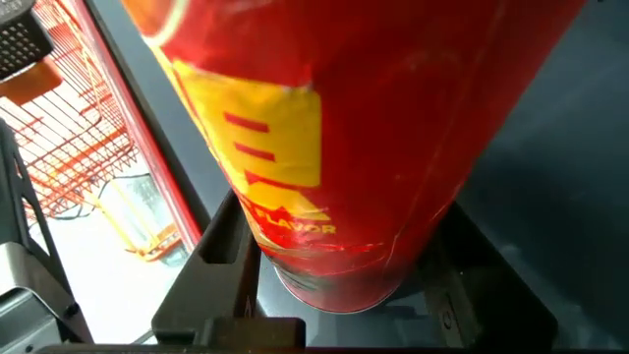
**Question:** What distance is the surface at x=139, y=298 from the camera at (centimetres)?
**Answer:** 105.6 centimetres

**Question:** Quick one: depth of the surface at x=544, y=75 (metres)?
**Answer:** 0.216 metres

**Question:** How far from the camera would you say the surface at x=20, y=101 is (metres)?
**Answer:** 0.484 metres

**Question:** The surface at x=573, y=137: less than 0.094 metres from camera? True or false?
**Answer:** false

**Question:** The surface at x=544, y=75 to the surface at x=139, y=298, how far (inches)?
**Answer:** 47.8 inches

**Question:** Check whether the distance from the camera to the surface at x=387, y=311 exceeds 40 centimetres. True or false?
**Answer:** false

